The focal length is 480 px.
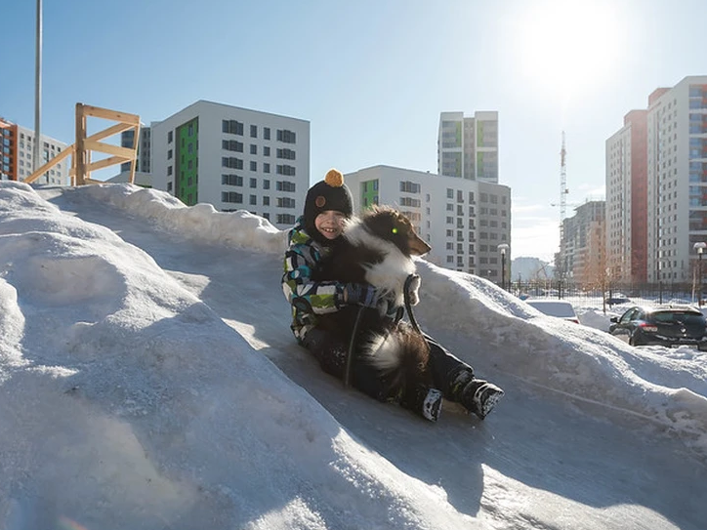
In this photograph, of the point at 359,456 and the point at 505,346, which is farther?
the point at 505,346

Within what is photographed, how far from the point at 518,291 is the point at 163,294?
4285cm

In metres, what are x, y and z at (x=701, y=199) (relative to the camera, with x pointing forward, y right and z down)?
(73.05, 50.03, -9.52)

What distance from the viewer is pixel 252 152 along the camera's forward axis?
174 feet

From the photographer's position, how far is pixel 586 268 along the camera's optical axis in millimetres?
52204

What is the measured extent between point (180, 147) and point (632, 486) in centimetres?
5620

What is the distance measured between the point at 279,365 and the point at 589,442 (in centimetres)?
200

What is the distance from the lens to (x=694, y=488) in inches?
108

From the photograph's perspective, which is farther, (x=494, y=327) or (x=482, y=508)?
(x=494, y=327)

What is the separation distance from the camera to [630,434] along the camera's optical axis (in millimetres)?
3281

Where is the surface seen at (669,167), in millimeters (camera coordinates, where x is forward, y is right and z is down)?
(79422, 49632, -15488)

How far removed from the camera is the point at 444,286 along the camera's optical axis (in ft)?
15.6

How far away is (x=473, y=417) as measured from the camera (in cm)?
314

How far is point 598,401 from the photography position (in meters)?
3.61

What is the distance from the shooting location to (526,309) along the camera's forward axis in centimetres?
481

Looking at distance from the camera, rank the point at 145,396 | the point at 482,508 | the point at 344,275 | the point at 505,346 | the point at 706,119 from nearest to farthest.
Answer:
1. the point at 145,396
2. the point at 482,508
3. the point at 344,275
4. the point at 505,346
5. the point at 706,119

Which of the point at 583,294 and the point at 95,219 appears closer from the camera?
the point at 95,219

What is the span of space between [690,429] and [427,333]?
6.38ft

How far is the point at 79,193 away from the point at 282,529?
7169 millimetres

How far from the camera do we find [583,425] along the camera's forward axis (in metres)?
3.38

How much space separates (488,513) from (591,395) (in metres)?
1.95

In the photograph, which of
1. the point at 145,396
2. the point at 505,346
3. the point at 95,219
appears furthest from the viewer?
the point at 95,219

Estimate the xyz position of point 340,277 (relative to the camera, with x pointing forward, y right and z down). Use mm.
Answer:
(2999, -87, 77)
